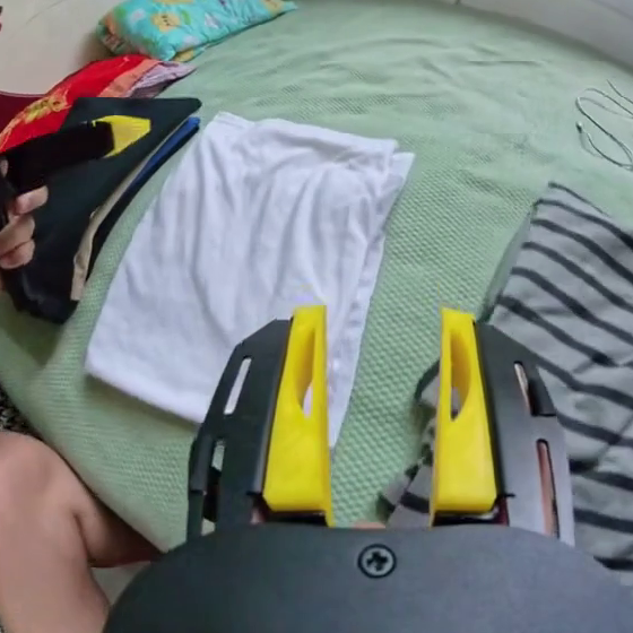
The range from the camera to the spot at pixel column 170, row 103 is 38.3 cm.
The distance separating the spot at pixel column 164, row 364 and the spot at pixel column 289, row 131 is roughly 31.9 cm.
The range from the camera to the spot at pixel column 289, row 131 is 38.2 cm.
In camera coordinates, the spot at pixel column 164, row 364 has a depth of 27.4 cm.
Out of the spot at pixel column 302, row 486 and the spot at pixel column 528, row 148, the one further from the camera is the spot at pixel column 528, row 148.
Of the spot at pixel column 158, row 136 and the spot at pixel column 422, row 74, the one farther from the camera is the spot at pixel column 422, row 74.
